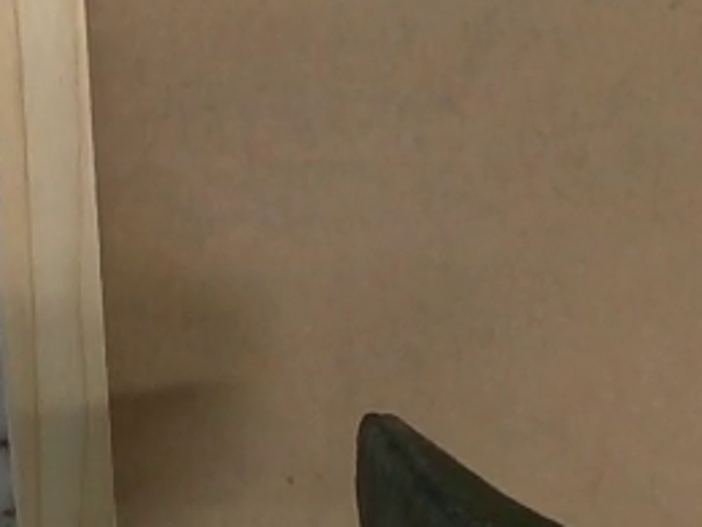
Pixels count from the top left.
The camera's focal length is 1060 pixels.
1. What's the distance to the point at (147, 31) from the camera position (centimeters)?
15.3 cm
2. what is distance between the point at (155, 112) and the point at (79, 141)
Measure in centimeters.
1.3 cm
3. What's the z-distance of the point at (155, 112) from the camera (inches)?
6.2 in
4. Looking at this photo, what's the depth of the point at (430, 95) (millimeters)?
173 mm
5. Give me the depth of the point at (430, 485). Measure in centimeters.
11.6 cm
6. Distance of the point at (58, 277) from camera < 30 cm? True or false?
True
